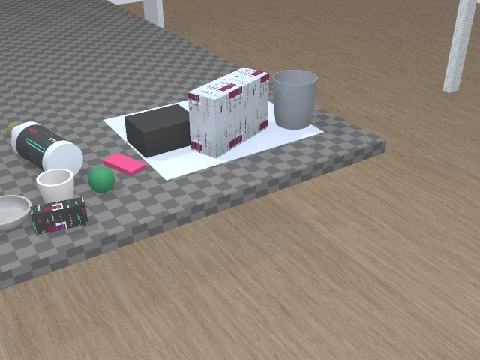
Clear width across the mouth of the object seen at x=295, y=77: 7.9cm
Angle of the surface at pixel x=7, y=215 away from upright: 90°
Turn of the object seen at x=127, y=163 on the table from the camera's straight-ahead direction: 53°
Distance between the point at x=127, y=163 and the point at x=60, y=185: 15.4cm
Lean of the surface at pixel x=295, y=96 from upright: 3°
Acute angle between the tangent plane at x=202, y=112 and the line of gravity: 0°
